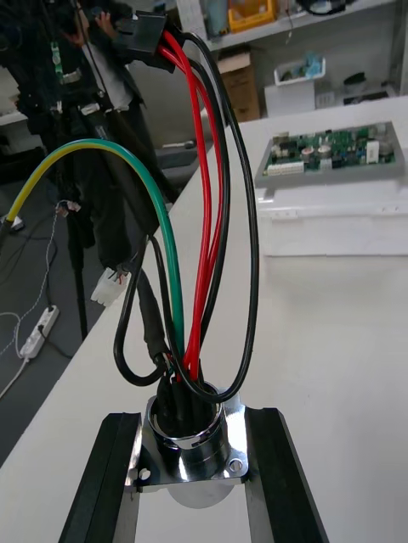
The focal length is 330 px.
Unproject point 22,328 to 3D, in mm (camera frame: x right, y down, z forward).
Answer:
(-910, 300, 1689)

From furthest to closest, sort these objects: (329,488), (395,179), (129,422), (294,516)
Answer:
(395,179) → (329,488) → (129,422) → (294,516)

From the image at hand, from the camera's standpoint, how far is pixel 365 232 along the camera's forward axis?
1.602 ft

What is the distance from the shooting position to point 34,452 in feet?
1.357

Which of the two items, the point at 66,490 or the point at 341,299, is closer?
the point at 66,490

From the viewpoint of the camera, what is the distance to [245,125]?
1186 mm

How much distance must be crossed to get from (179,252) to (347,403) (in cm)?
41.2

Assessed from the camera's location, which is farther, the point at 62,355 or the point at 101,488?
the point at 62,355

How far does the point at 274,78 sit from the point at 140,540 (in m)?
3.029

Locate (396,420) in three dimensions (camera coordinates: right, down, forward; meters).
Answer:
(0.200, 0.154, 0.337)

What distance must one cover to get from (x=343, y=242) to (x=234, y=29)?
2648 mm

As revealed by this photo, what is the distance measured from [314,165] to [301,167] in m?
0.020

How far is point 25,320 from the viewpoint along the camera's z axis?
174.1cm

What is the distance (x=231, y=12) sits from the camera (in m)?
2.490

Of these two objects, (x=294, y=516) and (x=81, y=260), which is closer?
(x=294, y=516)

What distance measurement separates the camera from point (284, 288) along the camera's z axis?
520 millimetres

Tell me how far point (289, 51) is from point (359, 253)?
282.3cm

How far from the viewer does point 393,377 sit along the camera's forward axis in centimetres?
37.1

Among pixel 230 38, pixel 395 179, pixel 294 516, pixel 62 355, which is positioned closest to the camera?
pixel 294 516

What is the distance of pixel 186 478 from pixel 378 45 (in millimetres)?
3312

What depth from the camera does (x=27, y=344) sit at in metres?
1.550

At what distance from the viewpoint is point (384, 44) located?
251.9cm

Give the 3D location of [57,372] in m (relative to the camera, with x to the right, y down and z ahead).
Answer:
(-0.623, 0.443, 1.437)
